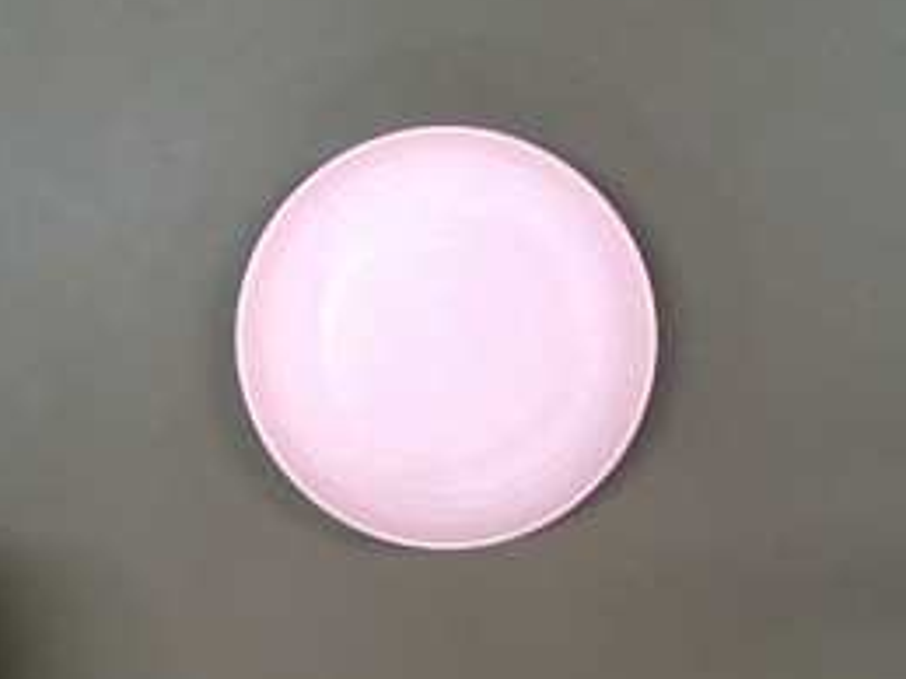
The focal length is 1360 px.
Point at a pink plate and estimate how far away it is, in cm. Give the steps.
Position in the image: (449, 306)
Endpoints: (297, 189), (594, 485)
Size in the image = sqrt((594 - 297)^2 + (485 - 189)^2) = 419 px
Actual size: about 20.0 cm
Depth = focal length * actual size / size in the image = 1360 * 20.0 / 419 = 64.9 cm
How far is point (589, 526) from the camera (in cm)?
67.5
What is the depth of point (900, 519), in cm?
66.6
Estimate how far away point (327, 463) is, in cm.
66.2
